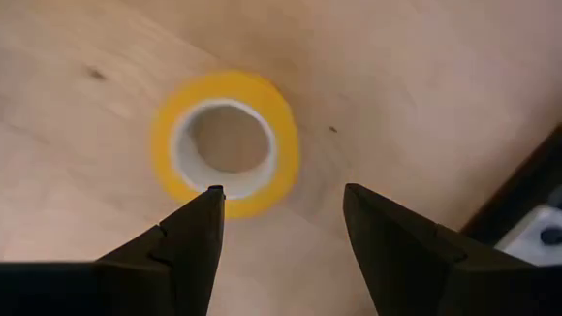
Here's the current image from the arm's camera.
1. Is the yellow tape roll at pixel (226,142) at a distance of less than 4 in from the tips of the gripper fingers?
Yes
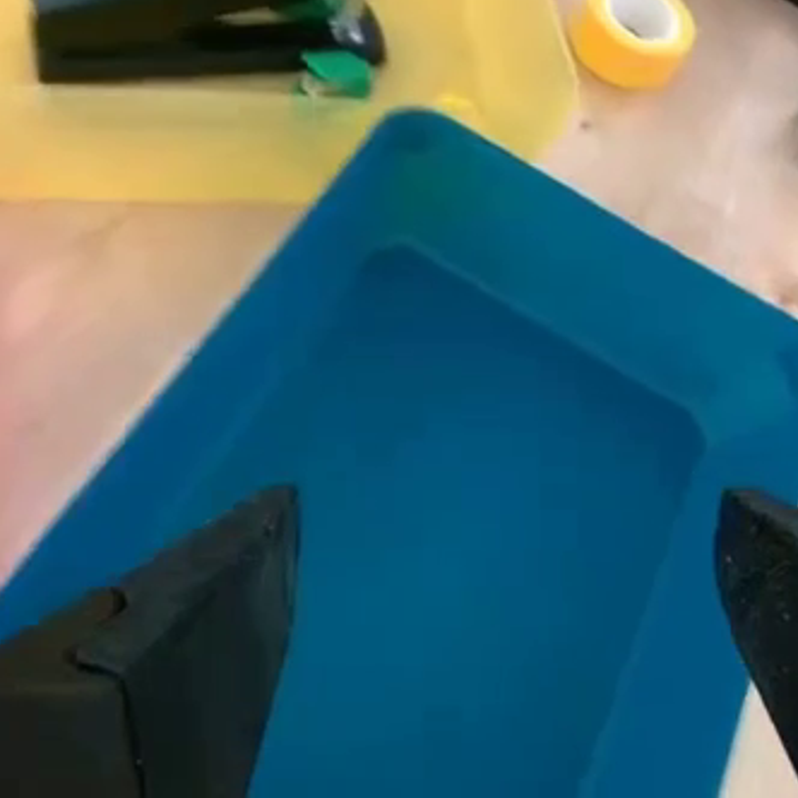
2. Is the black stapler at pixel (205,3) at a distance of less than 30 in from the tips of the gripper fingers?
Yes
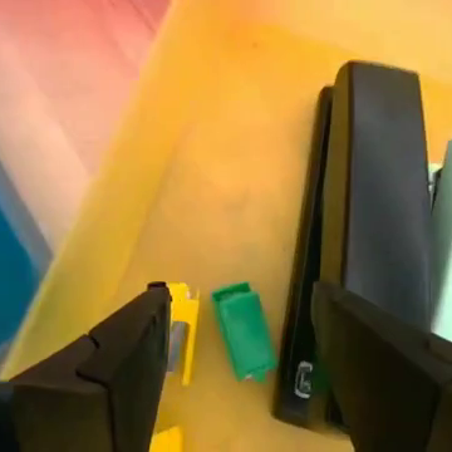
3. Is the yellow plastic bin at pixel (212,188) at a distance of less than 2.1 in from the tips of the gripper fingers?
No
